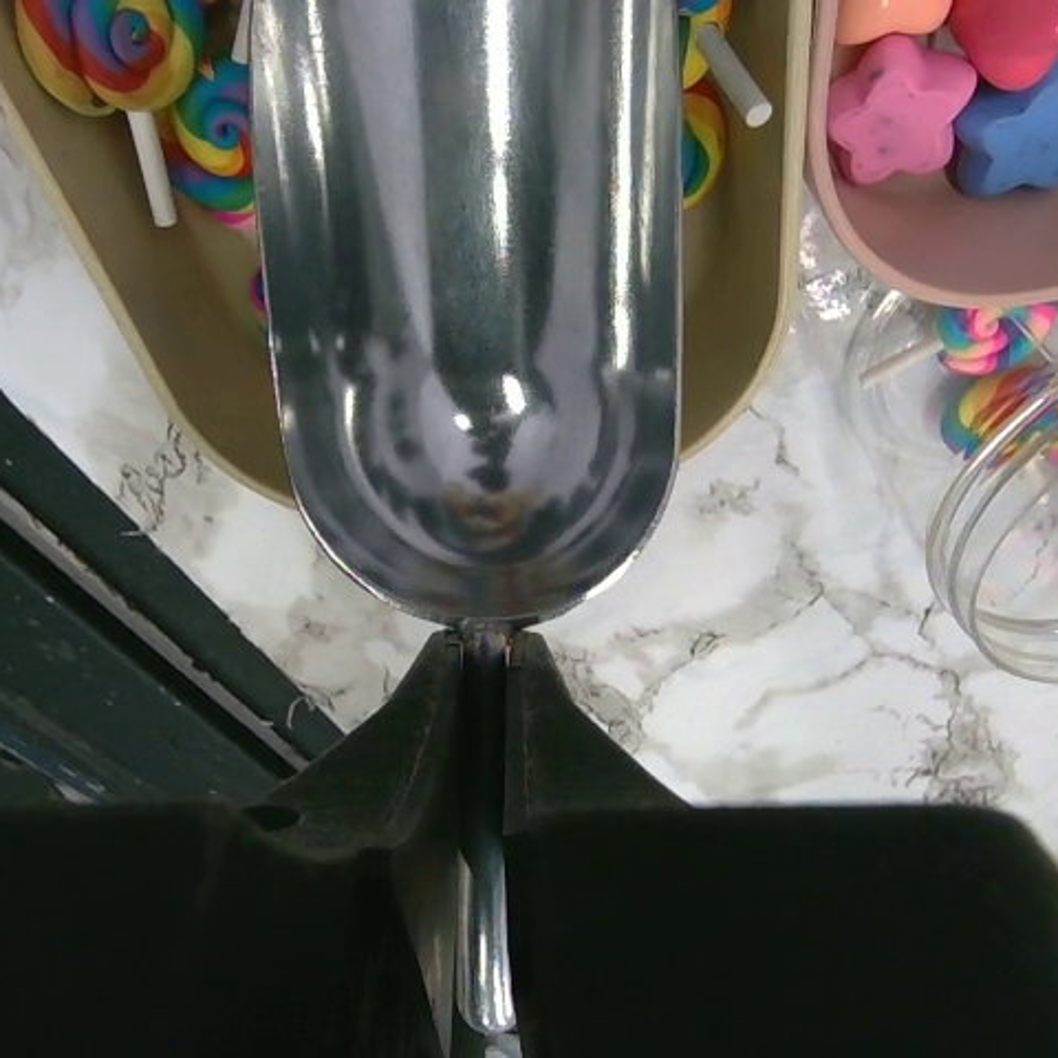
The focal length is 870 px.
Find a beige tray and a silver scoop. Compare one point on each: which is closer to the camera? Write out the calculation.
Beige tray: at (170, 285), depth ≈ 14.5 cm
Silver scoop: at (468, 159), depth ≈ 10.8 cm
Compare the depths: 10.8 < 14.5
Answer: silver scoop
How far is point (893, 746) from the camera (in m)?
0.323
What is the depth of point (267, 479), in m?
0.147
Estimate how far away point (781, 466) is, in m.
0.217
